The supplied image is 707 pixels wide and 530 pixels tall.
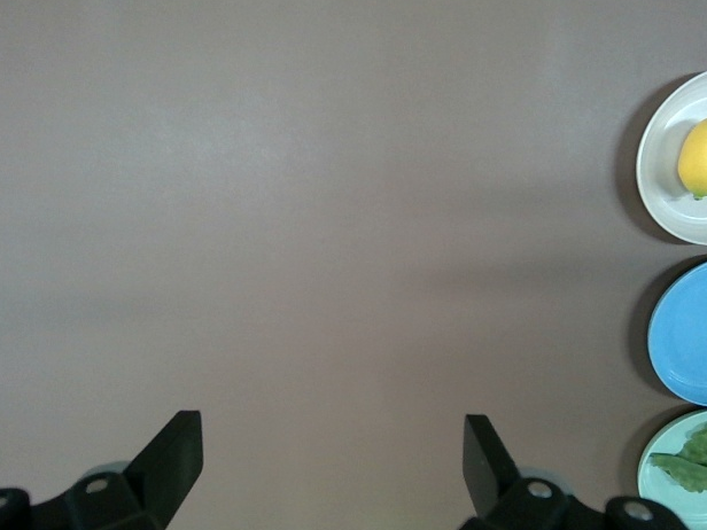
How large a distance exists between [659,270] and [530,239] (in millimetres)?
166

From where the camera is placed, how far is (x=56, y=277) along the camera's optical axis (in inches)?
22.88

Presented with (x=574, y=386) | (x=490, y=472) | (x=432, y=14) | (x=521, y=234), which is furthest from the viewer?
(x=574, y=386)

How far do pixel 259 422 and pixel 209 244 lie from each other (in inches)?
9.94

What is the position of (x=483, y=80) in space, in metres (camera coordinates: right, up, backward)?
(0.149, 0.211, -0.507)

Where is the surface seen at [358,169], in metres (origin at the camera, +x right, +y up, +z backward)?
(0.006, 0.115, -0.534)

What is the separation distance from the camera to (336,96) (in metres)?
0.518

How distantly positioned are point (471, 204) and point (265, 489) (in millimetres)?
486

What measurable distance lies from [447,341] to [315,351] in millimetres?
172

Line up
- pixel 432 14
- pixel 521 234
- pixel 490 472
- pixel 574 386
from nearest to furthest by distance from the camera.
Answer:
pixel 490 472, pixel 432 14, pixel 521 234, pixel 574 386

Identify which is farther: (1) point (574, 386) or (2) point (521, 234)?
(1) point (574, 386)

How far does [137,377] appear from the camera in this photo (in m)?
0.606

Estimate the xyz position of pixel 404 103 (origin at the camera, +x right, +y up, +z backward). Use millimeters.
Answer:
(59, 187, -516)

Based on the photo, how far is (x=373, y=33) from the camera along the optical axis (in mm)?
502

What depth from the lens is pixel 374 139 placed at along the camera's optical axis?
1.726ft

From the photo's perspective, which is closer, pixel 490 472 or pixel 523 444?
pixel 490 472

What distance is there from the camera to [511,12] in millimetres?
490

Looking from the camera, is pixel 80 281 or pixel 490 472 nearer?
pixel 490 472

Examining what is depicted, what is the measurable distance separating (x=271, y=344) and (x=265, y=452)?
162 millimetres

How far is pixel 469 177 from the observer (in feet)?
1.737

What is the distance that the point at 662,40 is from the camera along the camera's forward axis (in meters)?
0.488

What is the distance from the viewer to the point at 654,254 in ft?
1.761

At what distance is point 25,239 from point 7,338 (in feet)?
0.473
